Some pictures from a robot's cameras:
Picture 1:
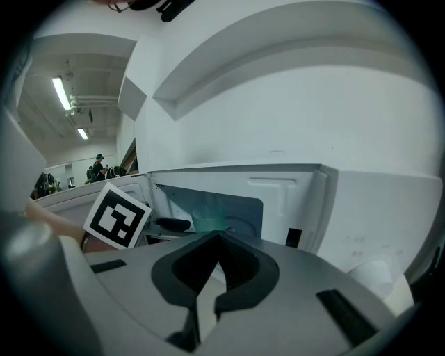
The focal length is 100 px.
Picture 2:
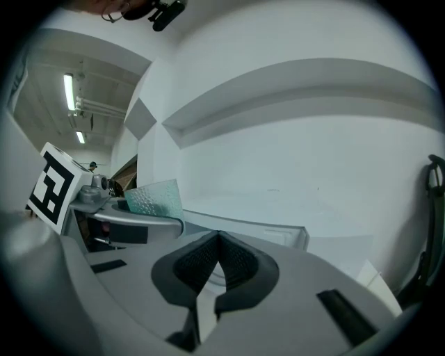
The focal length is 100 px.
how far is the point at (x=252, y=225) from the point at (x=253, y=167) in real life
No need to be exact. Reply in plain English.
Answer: Looks like 32 centimeters.
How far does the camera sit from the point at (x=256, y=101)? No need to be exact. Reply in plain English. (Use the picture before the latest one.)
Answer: Close to 31 centimeters.
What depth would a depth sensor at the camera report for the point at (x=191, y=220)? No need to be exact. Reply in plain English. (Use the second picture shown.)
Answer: It's about 23 centimeters away.
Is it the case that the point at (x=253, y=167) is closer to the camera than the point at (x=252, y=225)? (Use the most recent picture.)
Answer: No.
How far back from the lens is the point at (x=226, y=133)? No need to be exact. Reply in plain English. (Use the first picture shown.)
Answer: Estimated at 41 centimeters.
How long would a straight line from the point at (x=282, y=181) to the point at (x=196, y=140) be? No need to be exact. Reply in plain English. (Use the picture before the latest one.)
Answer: Around 52 centimeters.
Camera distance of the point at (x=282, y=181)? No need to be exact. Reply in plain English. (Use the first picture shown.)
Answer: Roughly 8 centimeters from the viewpoint.
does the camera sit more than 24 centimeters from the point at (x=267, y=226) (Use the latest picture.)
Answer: No.
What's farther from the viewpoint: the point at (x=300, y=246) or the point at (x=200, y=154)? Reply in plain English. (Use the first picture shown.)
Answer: It would be the point at (x=200, y=154).
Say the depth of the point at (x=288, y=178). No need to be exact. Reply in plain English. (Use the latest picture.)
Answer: It's 36 centimeters away.
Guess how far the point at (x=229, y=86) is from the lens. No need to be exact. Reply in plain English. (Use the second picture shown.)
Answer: About 35 centimeters from the camera.
